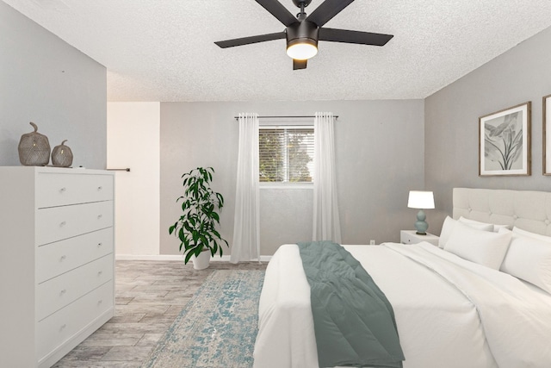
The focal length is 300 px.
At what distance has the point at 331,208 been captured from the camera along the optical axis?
4574 millimetres

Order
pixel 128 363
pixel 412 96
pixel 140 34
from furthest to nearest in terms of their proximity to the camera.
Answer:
pixel 412 96 > pixel 140 34 > pixel 128 363

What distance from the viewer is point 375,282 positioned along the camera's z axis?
2.06 meters

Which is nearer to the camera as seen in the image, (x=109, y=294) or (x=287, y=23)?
(x=287, y=23)

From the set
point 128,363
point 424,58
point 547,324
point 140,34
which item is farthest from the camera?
point 424,58

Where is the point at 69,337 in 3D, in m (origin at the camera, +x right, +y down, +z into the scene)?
(-1.53, 1.14, 2.22)

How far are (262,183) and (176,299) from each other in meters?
2.17

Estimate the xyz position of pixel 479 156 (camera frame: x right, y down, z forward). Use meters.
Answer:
(2.24, -0.30, 3.28)

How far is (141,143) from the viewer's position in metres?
4.79

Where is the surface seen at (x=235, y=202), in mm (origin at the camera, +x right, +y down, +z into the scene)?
(-630, 284, 4695)

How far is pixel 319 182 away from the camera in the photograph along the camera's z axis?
4590 mm

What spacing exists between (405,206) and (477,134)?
1597 millimetres

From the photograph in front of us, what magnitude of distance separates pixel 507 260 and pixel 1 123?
3861 millimetres

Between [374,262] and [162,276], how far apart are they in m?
2.85

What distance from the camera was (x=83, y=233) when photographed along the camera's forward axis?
7.80 ft

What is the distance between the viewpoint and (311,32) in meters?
1.79

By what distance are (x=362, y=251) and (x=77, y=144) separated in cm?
300

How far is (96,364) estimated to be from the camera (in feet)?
6.88

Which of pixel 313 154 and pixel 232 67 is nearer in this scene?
pixel 232 67

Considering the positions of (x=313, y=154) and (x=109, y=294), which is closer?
(x=109, y=294)

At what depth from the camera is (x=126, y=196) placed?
4777mm

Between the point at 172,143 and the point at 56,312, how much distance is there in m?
3.11

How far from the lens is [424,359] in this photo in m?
1.63
